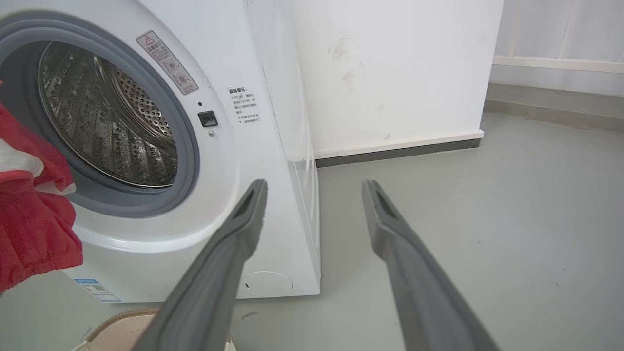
Question: ok so the surface at (x=335, y=167) and the surface at (x=94, y=222), which one is further away from the camera in this shot
Answer: the surface at (x=335, y=167)

Question: what depth is the surface at (x=494, y=253) at
No need to be exact.
Answer: roughly 608 millimeters

Question: Let me know the depth of the surface at (x=315, y=130). No need to be exact.
Answer: roughly 987 millimeters

Question: Of the two, the surface at (x=429, y=36) and the surface at (x=361, y=145), which is closest to the camera?
Answer: the surface at (x=429, y=36)

Question: More than 2000 millimeters between the camera and the surface at (x=457, y=67)? Reply YES or NO.
Answer: NO

Question: Based on this photo, what's the distance between the surface at (x=457, y=67) and the surface at (x=429, y=36)? No need to be exact.
Answer: roughly 153 millimeters

